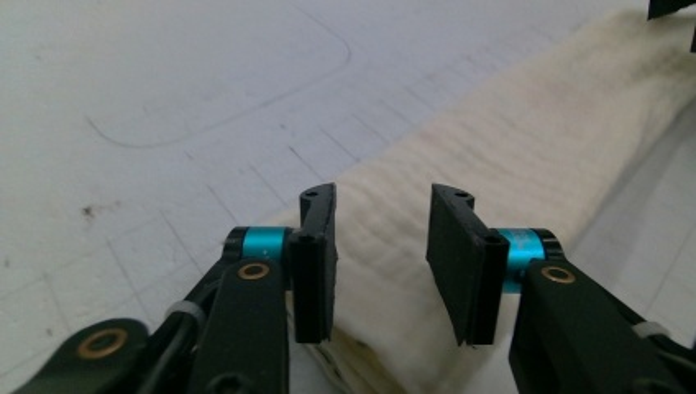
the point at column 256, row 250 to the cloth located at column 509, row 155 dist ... 0.104m
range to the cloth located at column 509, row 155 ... 0.137m
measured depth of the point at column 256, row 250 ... 0.080m
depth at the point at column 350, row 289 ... 0.091m
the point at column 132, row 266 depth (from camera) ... 0.122m
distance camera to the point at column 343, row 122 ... 0.178m
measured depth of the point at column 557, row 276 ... 0.068m
